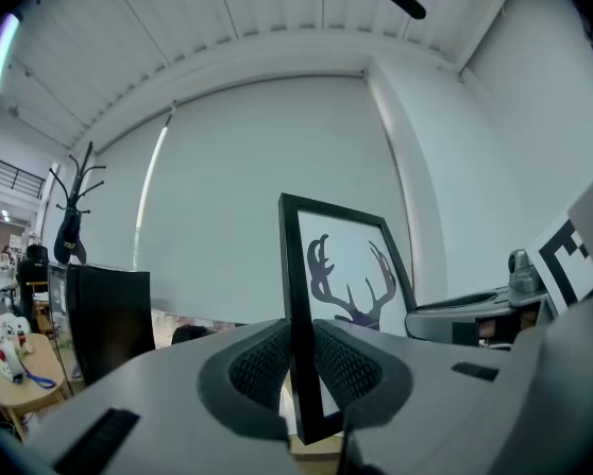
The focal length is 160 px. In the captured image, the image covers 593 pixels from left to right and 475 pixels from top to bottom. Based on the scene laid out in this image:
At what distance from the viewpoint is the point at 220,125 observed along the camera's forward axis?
981 mm

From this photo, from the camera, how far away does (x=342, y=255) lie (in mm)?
146

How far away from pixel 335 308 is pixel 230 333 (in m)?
0.083

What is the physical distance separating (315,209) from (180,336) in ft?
3.155

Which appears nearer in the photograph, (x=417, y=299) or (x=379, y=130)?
(x=417, y=299)

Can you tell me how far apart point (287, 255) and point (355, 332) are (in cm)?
7.4

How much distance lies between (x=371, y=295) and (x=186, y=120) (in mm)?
1720

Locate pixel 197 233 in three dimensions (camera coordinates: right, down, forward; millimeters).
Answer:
(-563, -26, 830)

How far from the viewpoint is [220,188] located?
87.1 cm

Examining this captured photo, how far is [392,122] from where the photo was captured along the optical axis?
820 mm

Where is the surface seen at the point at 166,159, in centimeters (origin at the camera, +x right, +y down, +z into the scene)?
(-99.5, -59.8, 97.2)

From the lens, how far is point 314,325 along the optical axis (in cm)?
10.0

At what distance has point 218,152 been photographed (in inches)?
36.54

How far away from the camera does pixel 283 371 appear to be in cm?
8.7

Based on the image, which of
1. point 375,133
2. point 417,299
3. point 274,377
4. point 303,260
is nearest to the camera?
point 274,377

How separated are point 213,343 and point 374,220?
0.198 meters

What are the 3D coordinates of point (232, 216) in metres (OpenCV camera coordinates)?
(-0.346, -0.116, 0.831)

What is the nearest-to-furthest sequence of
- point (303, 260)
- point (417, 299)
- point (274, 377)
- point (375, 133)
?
1. point (274, 377)
2. point (303, 260)
3. point (417, 299)
4. point (375, 133)

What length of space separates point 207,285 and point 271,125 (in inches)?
41.28

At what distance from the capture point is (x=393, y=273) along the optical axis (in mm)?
156

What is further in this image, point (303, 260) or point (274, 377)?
point (303, 260)

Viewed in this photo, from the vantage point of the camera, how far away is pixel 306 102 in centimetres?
96.7
